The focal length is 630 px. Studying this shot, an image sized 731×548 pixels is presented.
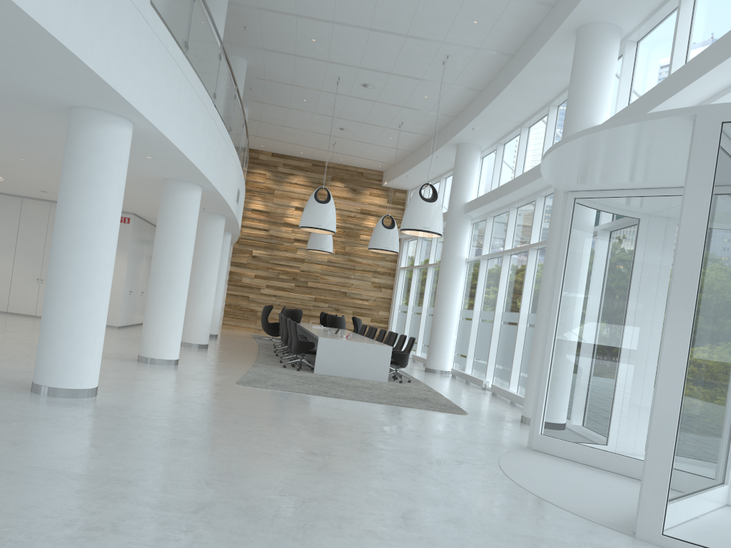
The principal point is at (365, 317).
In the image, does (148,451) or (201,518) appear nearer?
(201,518)

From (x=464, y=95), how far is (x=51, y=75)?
10858 millimetres

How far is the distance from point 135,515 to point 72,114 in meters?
4.88

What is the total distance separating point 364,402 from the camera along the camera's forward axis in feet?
31.6

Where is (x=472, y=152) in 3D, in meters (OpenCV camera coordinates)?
(2.84, -4.37, 16.72)

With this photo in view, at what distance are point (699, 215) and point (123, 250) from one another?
15152 millimetres

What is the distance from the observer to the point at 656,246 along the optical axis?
682cm

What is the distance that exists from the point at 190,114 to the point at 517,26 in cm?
617

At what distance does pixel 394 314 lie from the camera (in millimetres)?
23819

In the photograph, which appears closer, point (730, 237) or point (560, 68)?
point (730, 237)

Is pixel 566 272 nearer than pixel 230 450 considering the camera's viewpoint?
No

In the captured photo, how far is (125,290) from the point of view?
671 inches

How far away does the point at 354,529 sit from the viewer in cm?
398

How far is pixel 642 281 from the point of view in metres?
6.89

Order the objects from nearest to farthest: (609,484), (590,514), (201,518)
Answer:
(201,518) < (590,514) < (609,484)

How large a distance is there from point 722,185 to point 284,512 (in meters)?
3.78

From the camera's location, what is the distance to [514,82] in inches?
481

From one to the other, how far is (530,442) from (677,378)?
3318 millimetres

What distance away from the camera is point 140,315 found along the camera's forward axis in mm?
19152

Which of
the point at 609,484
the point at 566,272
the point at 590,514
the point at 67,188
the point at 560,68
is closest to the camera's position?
the point at 590,514

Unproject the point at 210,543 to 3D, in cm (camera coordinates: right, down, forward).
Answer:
(-84, 123, 344)

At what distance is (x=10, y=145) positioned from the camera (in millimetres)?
9594

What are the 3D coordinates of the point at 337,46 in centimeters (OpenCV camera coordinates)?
(-58, -560, 1303)
